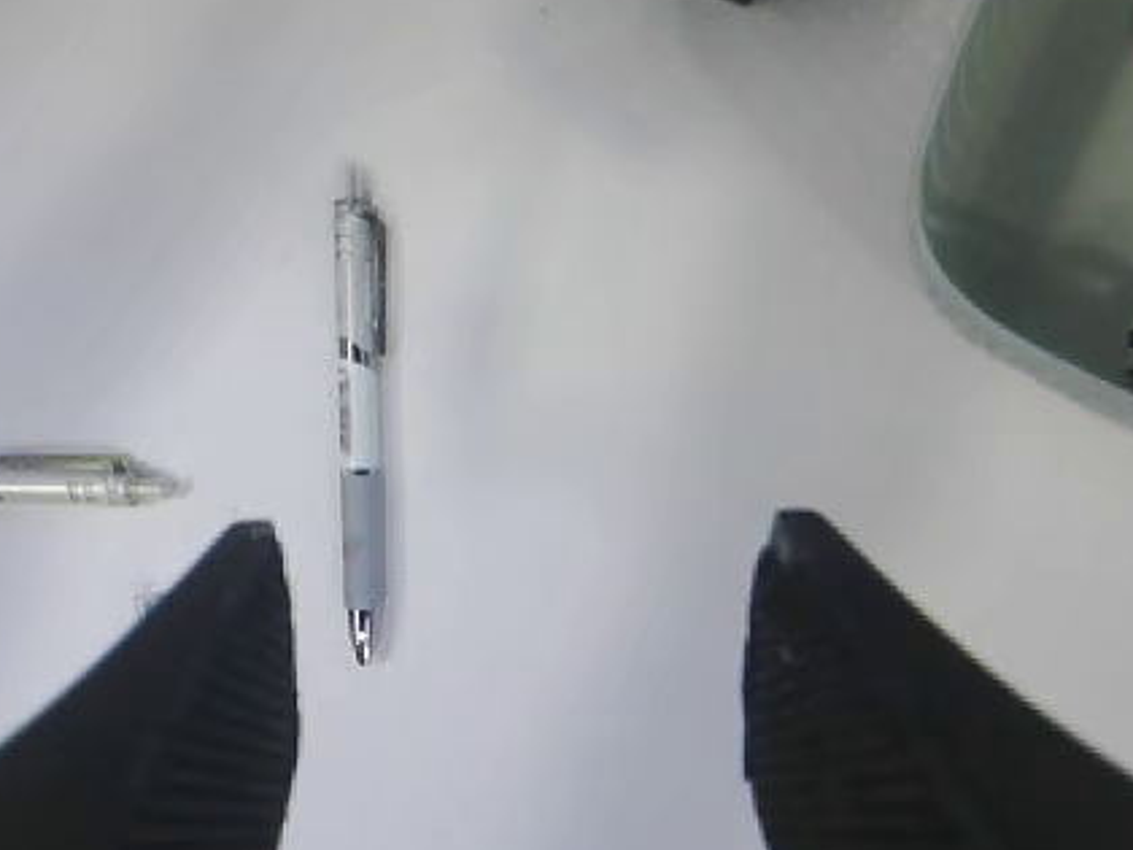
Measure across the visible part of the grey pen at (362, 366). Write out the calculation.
True size ≈ 14.7 cm
Opposite edges: (359, 176), (368, 662)
Size in pixels = sqrt((368 - 359)^2 + (662 - 176)^2) = 486 px
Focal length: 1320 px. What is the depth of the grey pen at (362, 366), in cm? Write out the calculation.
Depth = focal length * true size / size in pixels = 1320 * 14.7 / 486 = 39.9 cm
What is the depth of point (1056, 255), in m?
0.371
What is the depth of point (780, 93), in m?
0.396
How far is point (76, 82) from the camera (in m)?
0.444
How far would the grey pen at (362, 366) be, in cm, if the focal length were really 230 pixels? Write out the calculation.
Depth = focal length * true size / size in pixels = 230 * 14.7 / 486 = 7.0 cm
